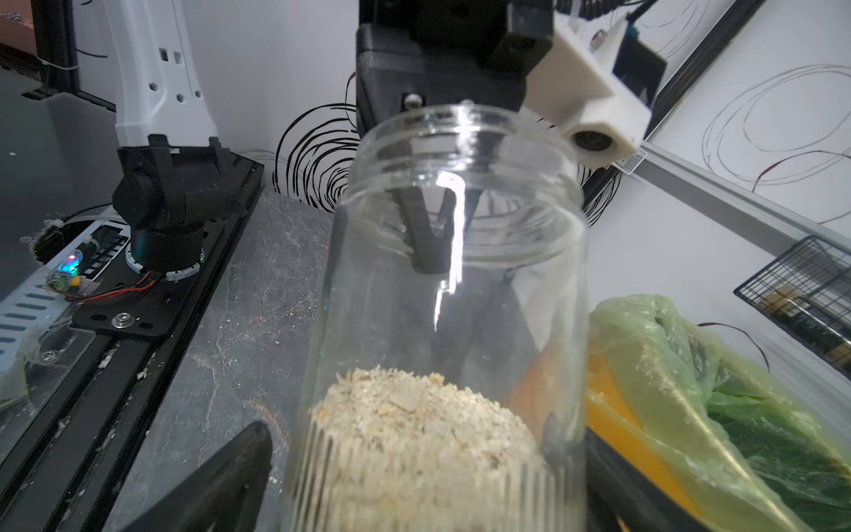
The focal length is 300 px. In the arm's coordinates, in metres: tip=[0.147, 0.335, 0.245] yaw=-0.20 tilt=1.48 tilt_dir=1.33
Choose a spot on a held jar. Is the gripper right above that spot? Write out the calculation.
Held jar: at (451, 276)
Spot straight below the gripper: (418, 434)
Gap right in the picture ≈ -0.021 m (measured in the arm's xy plane; from this camera angle, the point appears right of the landing spot)
Gap up in the picture ≈ 0.000 m
Picture right, in the arm's axes = (cos(yaw), sin(yaw)) = (cos(-0.20), sin(-0.20)) = (0.980, -0.199)
Picture up, in the arm's axes = (-sin(yaw), cos(yaw)) = (0.199, 0.980)
Move = gap right × picture right + gap up × picture up = -0.021 × (0.980, -0.199) + 0.000 × (0.199, 0.980) = (-0.021, 0.004) m
Goal = tip + move = (0.147, 0.335) + (-0.021, 0.004) = (0.126, 0.339) m
Length of the move = √((-0.021)² + 0.004²) = 0.021 m
Lined up (within 0.02 m)? 0.021 ≥ 0.02, so no
